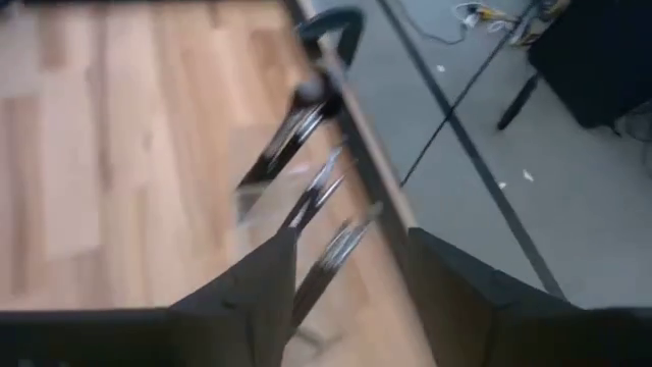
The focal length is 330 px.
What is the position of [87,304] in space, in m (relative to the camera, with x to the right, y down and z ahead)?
(-0.186, 0.095, 0.259)

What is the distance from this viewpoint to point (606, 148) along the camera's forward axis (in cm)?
181.1

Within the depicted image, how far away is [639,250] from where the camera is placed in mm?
1542

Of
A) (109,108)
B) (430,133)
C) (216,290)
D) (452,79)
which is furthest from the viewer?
(452,79)

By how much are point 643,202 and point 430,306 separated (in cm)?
227.4

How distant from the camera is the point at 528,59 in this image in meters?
2.00

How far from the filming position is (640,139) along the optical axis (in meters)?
1.91

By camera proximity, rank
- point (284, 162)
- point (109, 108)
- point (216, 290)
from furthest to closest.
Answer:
point (109, 108)
point (284, 162)
point (216, 290)

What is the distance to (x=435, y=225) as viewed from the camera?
137.1 cm

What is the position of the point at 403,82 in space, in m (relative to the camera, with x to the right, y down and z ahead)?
(0.415, -0.526, 1.691)

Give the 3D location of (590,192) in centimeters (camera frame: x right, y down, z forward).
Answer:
(134.1, 3.7, 164.1)

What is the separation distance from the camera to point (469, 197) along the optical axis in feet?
4.83

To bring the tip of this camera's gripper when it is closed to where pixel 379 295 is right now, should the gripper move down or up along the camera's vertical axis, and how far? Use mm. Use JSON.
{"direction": "down", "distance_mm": 87}

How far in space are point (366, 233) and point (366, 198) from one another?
0.132 feet

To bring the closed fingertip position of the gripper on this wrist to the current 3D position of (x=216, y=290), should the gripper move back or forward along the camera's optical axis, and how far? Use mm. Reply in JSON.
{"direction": "back", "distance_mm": 45}

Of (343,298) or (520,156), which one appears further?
(520,156)

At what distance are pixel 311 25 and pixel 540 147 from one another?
1729mm

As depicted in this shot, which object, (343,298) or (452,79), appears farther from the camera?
(452,79)

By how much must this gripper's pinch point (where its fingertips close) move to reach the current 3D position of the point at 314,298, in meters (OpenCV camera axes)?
(-0.017, 0.062, 0.127)

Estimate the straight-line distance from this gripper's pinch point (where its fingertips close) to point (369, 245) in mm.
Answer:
232

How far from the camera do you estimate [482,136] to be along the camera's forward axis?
165.3 cm

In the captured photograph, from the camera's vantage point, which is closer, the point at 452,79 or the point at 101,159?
the point at 101,159

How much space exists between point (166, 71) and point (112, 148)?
0.11 metres

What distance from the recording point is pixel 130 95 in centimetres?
34.8

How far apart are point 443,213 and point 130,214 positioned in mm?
1308

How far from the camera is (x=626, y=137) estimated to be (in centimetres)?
188.5

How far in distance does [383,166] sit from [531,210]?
145.8 cm
